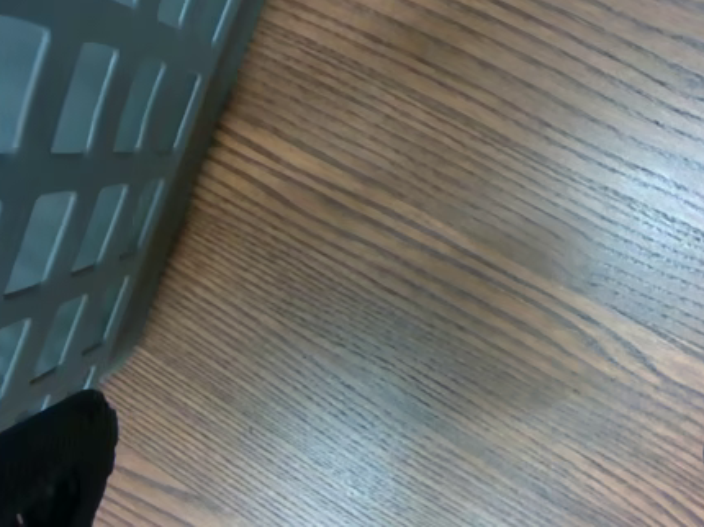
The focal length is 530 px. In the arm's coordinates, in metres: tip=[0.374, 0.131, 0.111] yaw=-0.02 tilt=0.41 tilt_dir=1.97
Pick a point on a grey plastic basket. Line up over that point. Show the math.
Grey plastic basket: pixel (58, 43)
Where the gripper would land: (447, 296)
Gap right in the image ≈ -0.071 m
Gap up in the image ≈ 0.072 m
Image right, in the arm's axes = (cos(yaw), sin(yaw)) = (cos(-0.02), sin(-0.02)) = (1.000, -0.020)
Image up, in the arm's axes = (-sin(yaw), cos(yaw)) = (0.020, 1.000)
Move = gap right × image right + gap up × image up = -0.071 × (1.000, -0.020) + 0.072 × (0.020, 1.000) = (-0.070, 0.073) m
Target = tip + move = (0.374, 0.131) + (-0.070, 0.073) = (0.304, 0.204) m
Distance to move = √((-0.070)² + 0.073²) = 0.101 m
Already lined up (within 0.02 m)? 0.101 ≥ 0.02, so no
